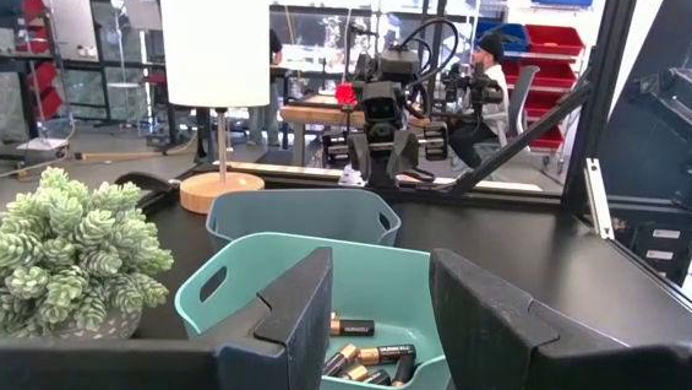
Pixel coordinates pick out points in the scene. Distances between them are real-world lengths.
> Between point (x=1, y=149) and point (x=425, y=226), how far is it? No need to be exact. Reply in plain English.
Roughly 4266 mm.
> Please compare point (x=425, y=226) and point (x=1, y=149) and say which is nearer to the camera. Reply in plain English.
The nearer one is point (x=425, y=226).
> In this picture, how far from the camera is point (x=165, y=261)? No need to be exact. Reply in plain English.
Roughly 388 mm.
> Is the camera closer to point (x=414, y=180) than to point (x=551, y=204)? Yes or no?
No
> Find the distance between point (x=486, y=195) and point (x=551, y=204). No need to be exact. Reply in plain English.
They're about 114 mm apart.
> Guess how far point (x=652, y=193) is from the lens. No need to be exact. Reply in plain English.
Roughly 685 mm.
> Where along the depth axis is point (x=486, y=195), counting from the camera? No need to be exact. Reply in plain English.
751 mm.
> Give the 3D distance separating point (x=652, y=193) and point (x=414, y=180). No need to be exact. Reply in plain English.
I'd say 419 mm.
